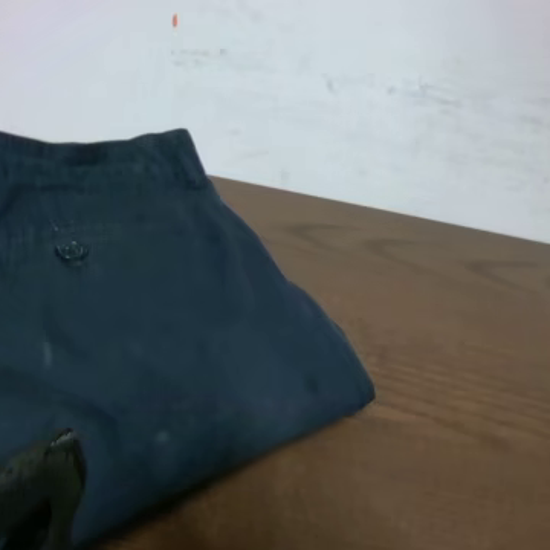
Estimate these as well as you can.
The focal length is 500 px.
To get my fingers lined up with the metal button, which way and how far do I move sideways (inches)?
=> left 5.5
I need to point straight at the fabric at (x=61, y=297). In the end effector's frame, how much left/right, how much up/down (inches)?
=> left 5.2; down 1.9
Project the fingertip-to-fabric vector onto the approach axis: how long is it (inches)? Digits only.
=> 5.9
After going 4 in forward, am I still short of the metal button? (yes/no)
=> Yes.
